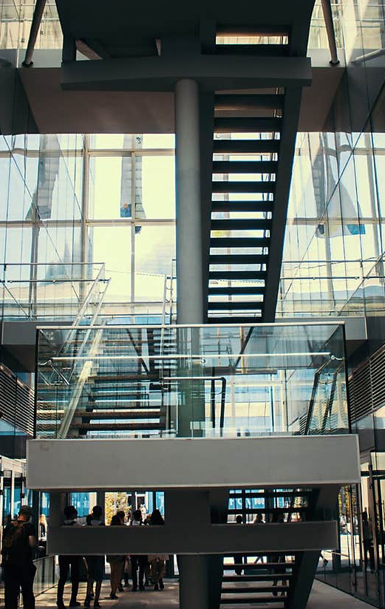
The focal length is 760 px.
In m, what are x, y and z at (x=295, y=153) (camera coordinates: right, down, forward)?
(3.05, -4.45, 22.30)

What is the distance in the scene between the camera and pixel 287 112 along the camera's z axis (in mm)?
12415

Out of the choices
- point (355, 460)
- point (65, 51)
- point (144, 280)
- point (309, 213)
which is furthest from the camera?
point (144, 280)

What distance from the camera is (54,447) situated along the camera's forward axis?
307 inches

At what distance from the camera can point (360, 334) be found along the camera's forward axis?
14.7 meters

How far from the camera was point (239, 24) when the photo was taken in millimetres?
11396

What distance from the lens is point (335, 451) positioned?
7.74 m

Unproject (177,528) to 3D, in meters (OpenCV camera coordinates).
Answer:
(-0.17, 2.55, 8.59)

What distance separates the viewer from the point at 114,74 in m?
11.7

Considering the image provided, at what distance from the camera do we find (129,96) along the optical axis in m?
14.9

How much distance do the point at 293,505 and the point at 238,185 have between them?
560 cm

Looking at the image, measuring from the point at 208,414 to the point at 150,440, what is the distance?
2.31ft

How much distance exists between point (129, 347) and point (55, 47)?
369 inches

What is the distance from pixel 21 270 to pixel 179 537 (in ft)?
28.1

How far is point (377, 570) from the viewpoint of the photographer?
544 inches

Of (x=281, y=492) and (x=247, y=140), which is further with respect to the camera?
(x=247, y=140)

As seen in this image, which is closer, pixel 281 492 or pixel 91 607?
pixel 281 492

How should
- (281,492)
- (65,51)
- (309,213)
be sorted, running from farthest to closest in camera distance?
(309,213) > (65,51) > (281,492)

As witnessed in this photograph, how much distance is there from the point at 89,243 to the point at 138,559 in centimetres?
1452

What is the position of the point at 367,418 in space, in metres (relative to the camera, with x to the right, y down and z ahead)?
(3.37, 2.20, 14.46)

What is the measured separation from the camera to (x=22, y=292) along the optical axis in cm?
1574

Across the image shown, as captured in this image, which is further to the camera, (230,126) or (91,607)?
(91,607)

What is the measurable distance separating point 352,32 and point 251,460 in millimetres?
10404
